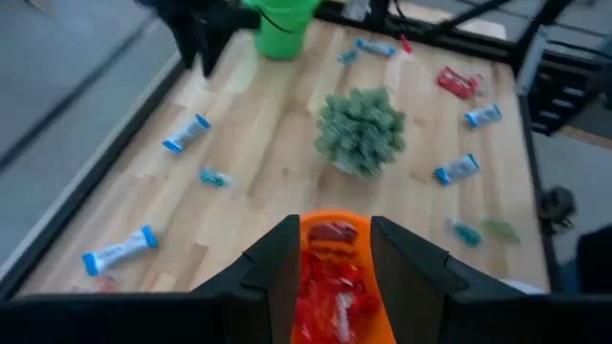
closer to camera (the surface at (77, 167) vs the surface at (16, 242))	surface at (16, 242)
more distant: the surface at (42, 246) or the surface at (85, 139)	surface at (85, 139)
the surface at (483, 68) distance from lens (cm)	74.9
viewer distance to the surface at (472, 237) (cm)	49.5
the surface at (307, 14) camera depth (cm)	60.5
